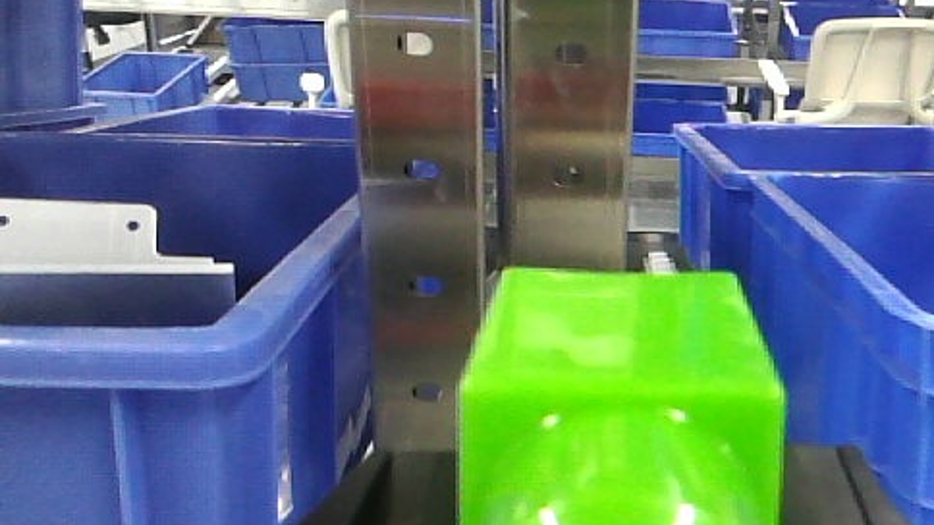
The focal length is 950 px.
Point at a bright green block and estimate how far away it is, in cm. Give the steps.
Location: (624, 408)
Edge pixels: (462, 507), (778, 507)
Size in pixels = 778 − 462 = 316 px
Physical size ≈ 3.1 cm
Depth = focal length × physical size / size in pixels = 950 × 3.1 / 316 = 9.3 cm
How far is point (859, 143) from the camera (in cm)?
120.8
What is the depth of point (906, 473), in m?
0.386
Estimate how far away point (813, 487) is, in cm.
10.6
